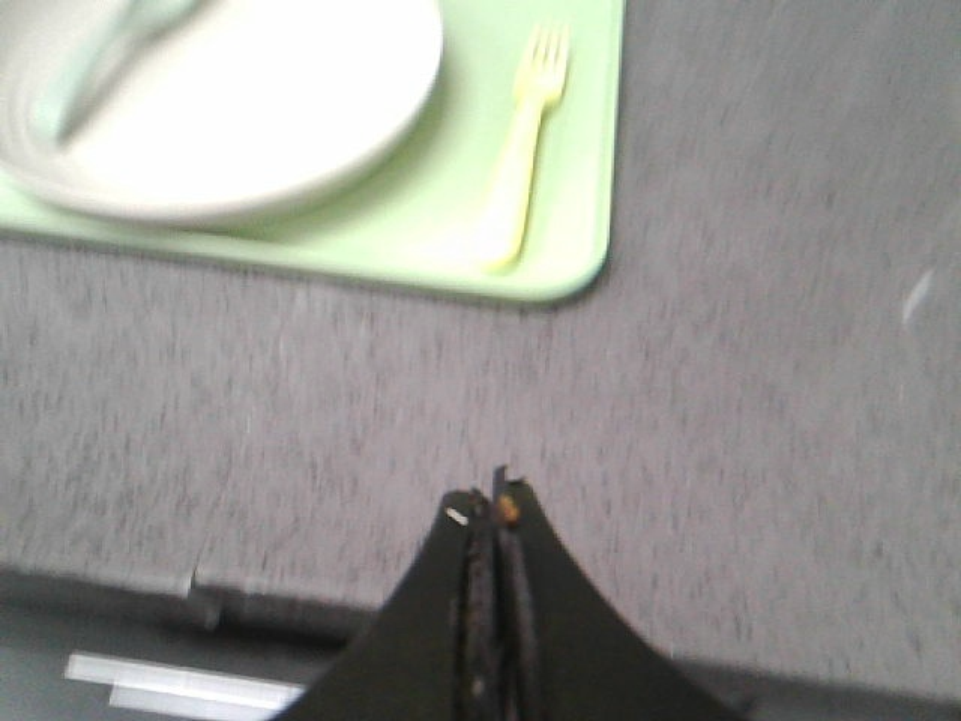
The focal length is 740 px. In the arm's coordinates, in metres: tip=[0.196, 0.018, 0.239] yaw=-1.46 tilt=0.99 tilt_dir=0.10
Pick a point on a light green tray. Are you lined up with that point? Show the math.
Light green tray: at (395, 229)
Going straight down, the gripper lands at: (487, 713)
Offset right in the picture ~ -0.039 m
Offset up in the picture ~ 0.200 m
Picture right, in the arm's axes = (cos(yaw), sin(yaw)) = (cos(-1.46), sin(-1.46)) = (0.111, -0.994)
Picture up, in the arm's axes = (-sin(yaw), cos(yaw)) = (0.994, 0.111)
Move = offset right * picture right + offset up * picture up = -0.039 * (0.111, -0.994) + 0.200 * (0.994, 0.111) = (0.194, 0.061) m
Goal = tip + move = (0.196, 0.018) + (0.194, 0.061) = (0.390, 0.079) m
Length of the move = sqrt(0.194**2 + 0.061**2) = 0.203 m
Lined up (within 0.02 m)? 0.203 >= 0.02, so no
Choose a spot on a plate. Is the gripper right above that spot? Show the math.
Plate: at (262, 105)
Going straight down, the gripper lands at: (487, 713)
Offset right in the picture ~ -0.112 m
Offset up in the picture ~ 0.283 m
Picture right, in the arm's axes = (cos(yaw), sin(yaw)) = (cos(-1.46), sin(-1.46)) = (0.111, -0.994)
Picture up, in the arm's axes = (-sin(yaw), cos(yaw)) = (0.994, 0.111)
Move = offset right * picture right + offset up * picture up = -0.112 * (0.111, -0.994) + 0.283 * (0.994, 0.111) = (0.269, 0.143) m
Goal = tip + move = (0.196, 0.018) + (0.269, 0.143) = (0.465, 0.161) m
Length of the move = sqrt(0.269**2 + 0.143**2) = 0.305 m
Lined up (within 0.02 m)? 0.305 >= 0.02, so no
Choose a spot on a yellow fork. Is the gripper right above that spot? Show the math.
Yellow fork: at (542, 71)
Going straight down, the gripper lands at: (487, 713)
Offset right in the picture ~ 0.035 m
Offset up in the picture ~ 0.319 m
Picture right, in the arm's axes = (cos(yaw), sin(yaw)) = (cos(-1.46), sin(-1.46)) = (0.111, -0.994)
Picture up, in the arm's axes = (-sin(yaw), cos(yaw)) = (0.994, 0.111)
Move = offset right * picture right + offset up * picture up = 0.035 * (0.111, -0.994) + 0.319 * (0.994, 0.111) = (0.321, 0.001) m
Goal = tip + move = (0.196, 0.018) + (0.321, 0.001) = (0.517, 0.019) m
Length of the move = sqrt(0.321**2 + 0.001**2) = 0.321 m
Lined up (within 0.02 m)? 0.321 >= 0.02, so no
